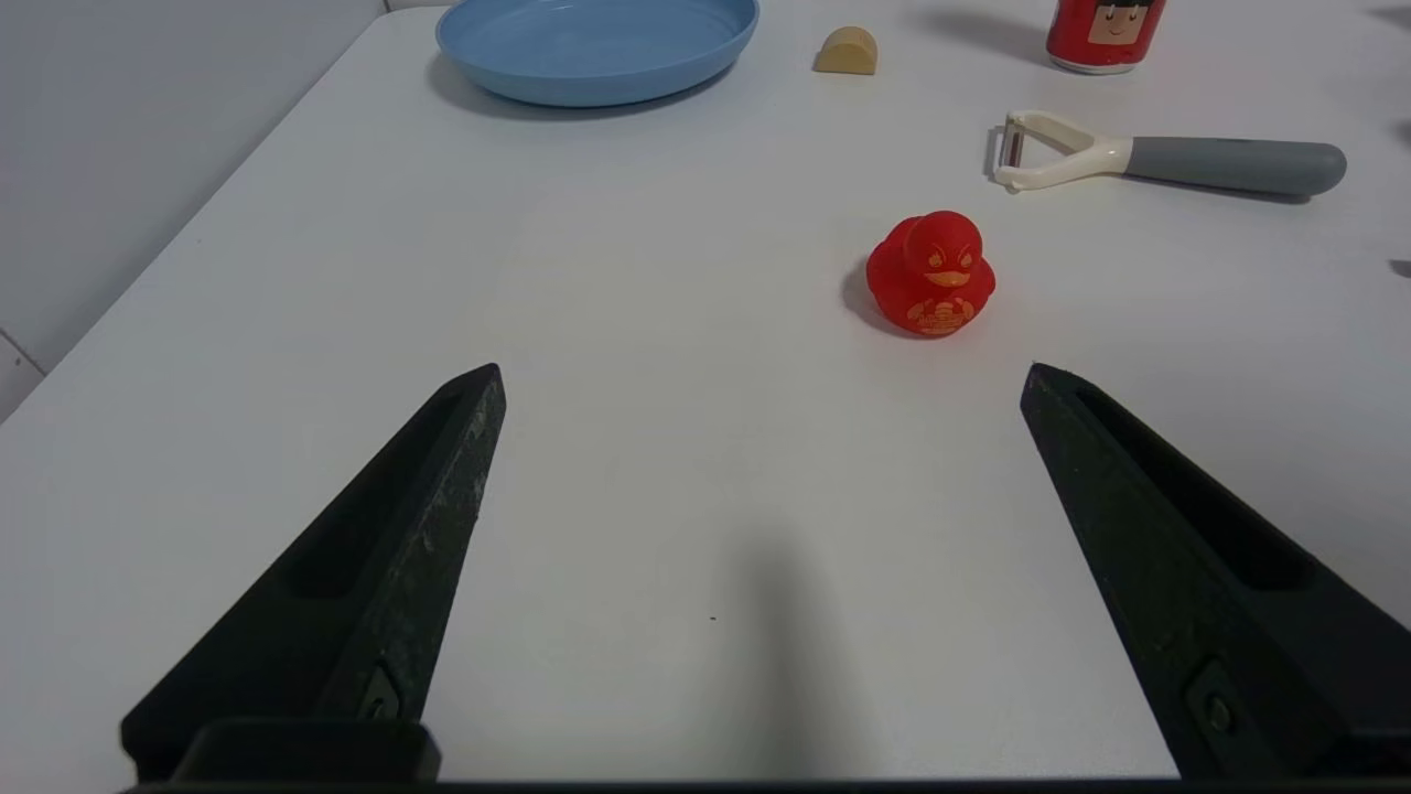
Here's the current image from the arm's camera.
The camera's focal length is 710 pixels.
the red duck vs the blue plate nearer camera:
The red duck.
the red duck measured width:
0.04 metres.
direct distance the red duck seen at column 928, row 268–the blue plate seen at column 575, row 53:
0.33 metres.
